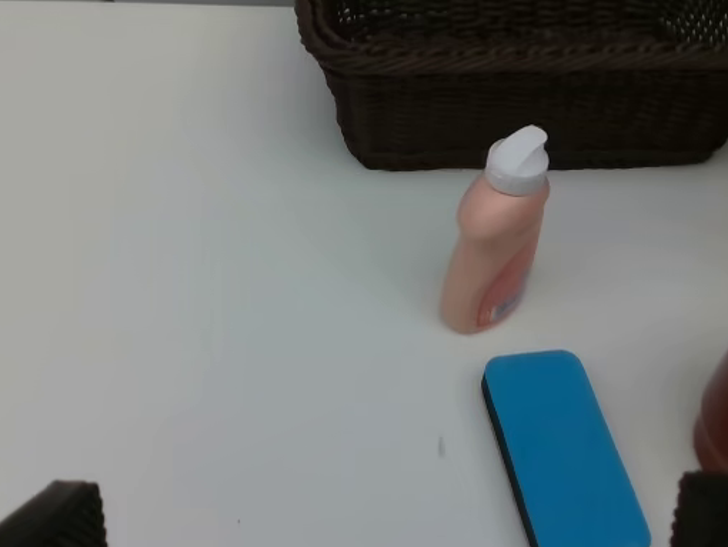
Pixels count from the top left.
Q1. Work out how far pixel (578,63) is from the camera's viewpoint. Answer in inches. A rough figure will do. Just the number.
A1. 19

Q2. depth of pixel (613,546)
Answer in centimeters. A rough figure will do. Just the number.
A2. 39

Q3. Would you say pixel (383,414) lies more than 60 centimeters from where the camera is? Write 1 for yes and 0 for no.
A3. 0

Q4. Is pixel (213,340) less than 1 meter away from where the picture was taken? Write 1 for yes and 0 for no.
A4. 1

